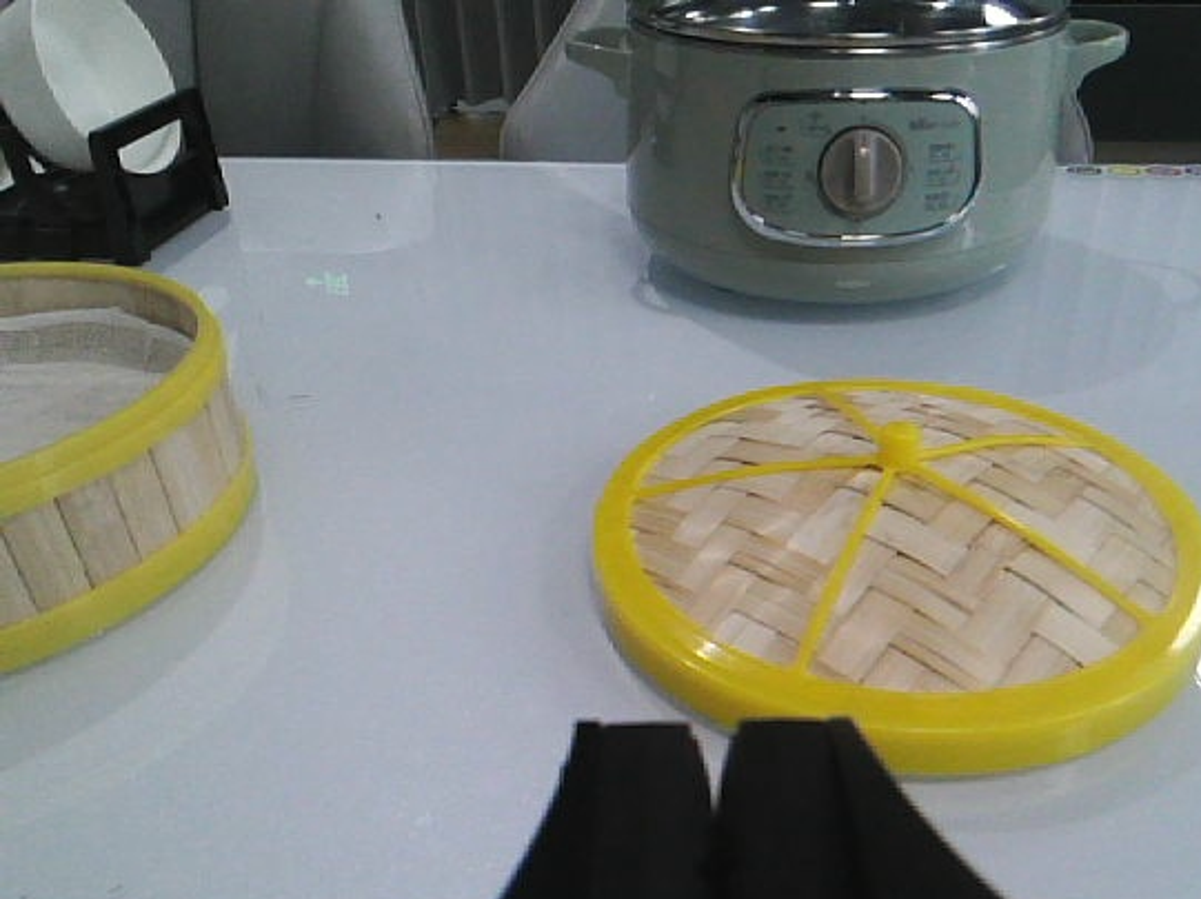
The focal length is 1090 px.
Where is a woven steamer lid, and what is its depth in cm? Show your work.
Position in the image: (949, 567)
Endpoints: (608, 490), (1197, 651)
Span in the image = √((1197 - 608)² + (651 - 490)²) = 611 px
Physical span ≈ 21.0 cm
Depth = focal length · physical span / span in the image = 1090 · 21.0 / 611 = 37.5 cm
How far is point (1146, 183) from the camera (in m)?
0.79
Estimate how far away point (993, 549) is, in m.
0.36
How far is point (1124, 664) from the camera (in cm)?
33.1
